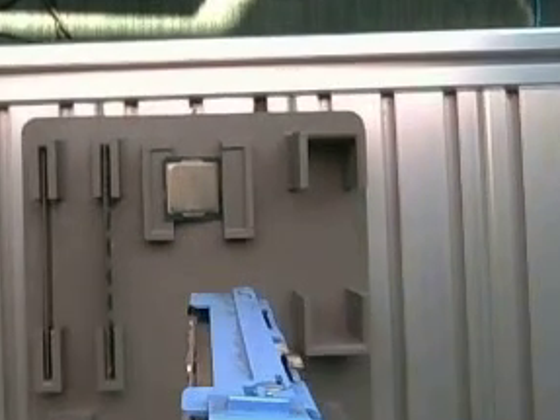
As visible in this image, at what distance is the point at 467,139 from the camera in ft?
1.63

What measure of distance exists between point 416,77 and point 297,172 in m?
0.11

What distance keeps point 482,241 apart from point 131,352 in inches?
8.98

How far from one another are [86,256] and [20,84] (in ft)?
0.37

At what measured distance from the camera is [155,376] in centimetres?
46.2

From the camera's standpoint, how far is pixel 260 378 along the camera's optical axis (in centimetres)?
15.2

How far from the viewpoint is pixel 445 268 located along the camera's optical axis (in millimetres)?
496

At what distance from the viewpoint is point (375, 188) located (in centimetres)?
49.0

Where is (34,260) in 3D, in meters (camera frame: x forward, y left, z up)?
(0.450, 0.147, -0.030)

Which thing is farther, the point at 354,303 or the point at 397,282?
the point at 397,282

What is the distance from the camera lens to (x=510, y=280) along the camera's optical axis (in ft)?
1.65

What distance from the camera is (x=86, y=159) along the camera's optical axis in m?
0.45

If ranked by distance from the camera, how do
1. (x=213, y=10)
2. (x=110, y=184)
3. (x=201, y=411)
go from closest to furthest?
(x=201, y=411) < (x=110, y=184) < (x=213, y=10)

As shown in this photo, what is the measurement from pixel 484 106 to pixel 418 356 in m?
0.16

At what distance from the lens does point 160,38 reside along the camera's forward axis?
129.6cm

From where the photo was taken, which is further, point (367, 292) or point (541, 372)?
point (541, 372)

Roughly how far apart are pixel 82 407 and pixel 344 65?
0.860 ft

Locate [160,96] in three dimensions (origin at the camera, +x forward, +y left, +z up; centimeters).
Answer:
(47.1, 7.4, 7.0)

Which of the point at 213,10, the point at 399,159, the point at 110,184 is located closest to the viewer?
the point at 110,184

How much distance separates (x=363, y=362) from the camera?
47.9 cm

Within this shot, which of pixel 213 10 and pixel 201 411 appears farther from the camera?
pixel 213 10

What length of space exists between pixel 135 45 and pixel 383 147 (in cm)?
16.6

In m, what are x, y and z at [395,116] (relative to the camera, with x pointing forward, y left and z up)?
(0.491, -0.071, 0.059)
